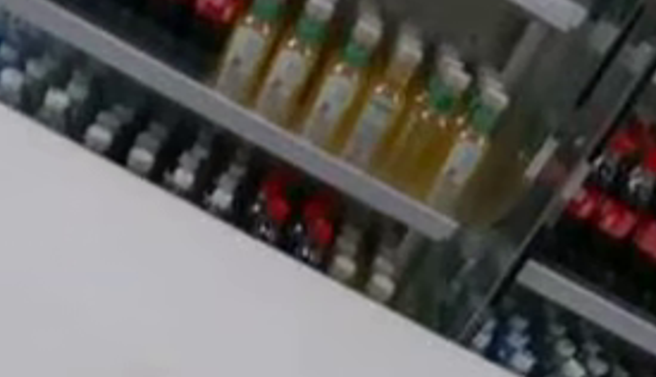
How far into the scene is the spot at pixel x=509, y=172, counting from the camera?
about 1.138 metres
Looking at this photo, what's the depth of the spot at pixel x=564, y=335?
about 1.394 metres
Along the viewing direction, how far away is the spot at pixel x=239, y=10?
about 1.152 metres
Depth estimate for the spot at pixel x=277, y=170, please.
about 1.331 metres
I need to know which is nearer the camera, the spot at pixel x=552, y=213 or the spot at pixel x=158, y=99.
the spot at pixel x=552, y=213
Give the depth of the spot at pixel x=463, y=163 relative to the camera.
about 1.194 metres
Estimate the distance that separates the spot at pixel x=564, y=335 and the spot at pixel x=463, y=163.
about 0.415 metres
